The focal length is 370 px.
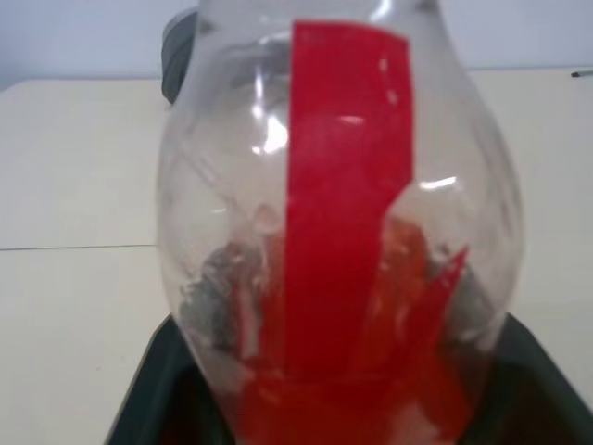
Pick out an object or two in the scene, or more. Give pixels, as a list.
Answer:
- bottle (231, 184)

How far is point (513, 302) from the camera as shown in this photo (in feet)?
0.616

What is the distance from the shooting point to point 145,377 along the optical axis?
0.062 m
